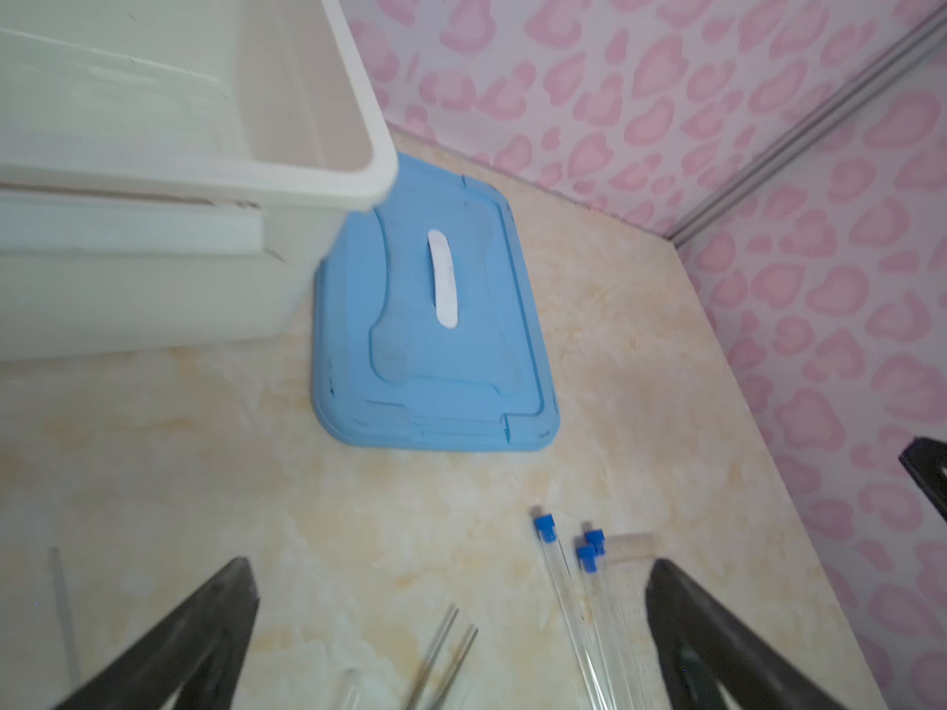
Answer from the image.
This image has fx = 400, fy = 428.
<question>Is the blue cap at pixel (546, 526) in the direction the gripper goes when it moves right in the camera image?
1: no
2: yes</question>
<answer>2</answer>
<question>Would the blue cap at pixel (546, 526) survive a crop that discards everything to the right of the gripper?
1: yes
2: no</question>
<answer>2</answer>
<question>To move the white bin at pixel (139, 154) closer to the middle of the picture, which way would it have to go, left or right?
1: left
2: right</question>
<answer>2</answer>
